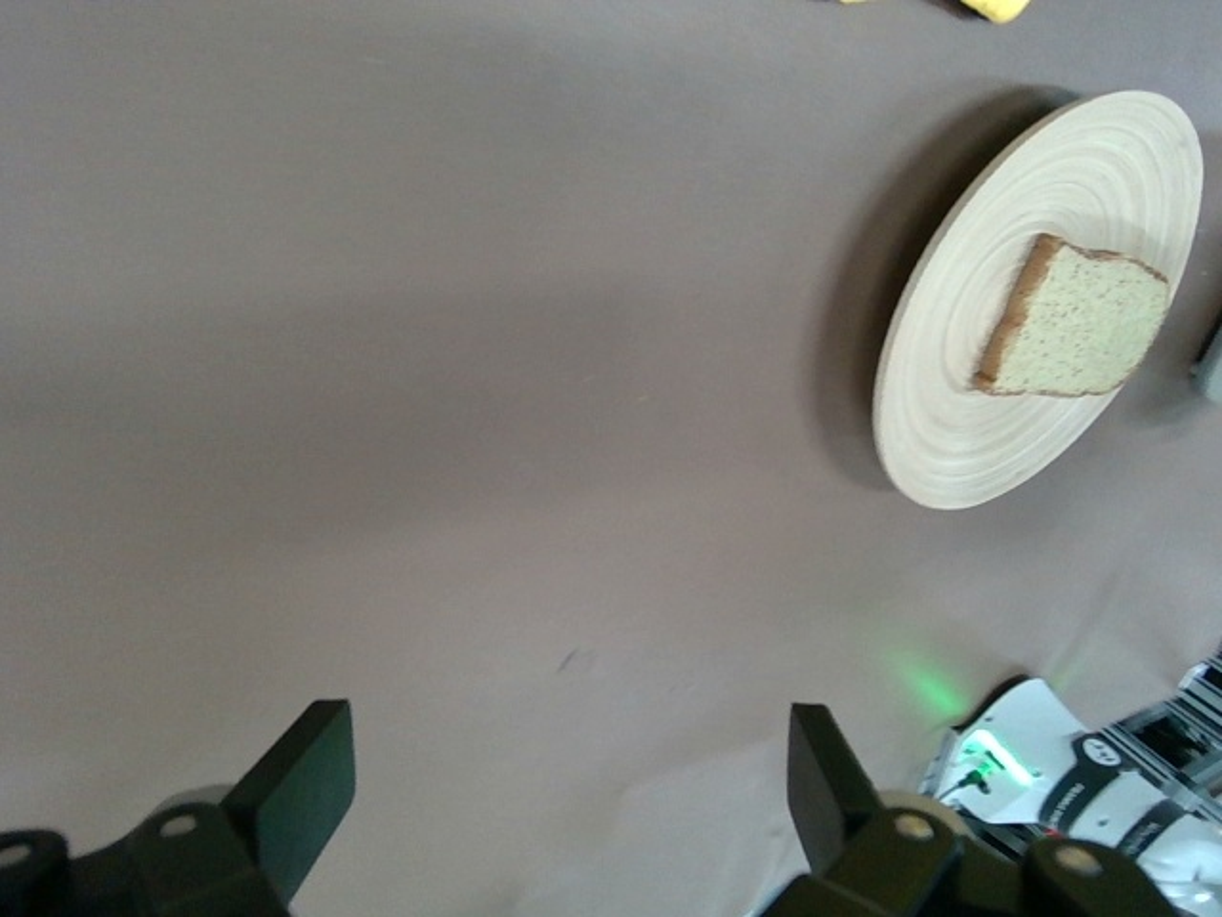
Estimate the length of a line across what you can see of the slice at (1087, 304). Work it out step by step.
Physical size ≈ 10.9 cm
Edge pixels: (1046, 395), (1111, 252)
Size in the image = √((1111 − 1046)² + (395 − 252)²) = 157 px
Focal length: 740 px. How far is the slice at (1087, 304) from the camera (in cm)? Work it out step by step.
Depth = focal length × physical size / size in the image = 740 × 10.9 / 157 = 51.4 cm
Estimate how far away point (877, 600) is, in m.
0.682
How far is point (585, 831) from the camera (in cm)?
64.3
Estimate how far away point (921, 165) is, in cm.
45.1
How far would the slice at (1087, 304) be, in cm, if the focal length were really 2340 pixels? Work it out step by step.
Depth = focal length × physical size / size in the image = 2340 × 10.9 / 157 = 162.5 cm
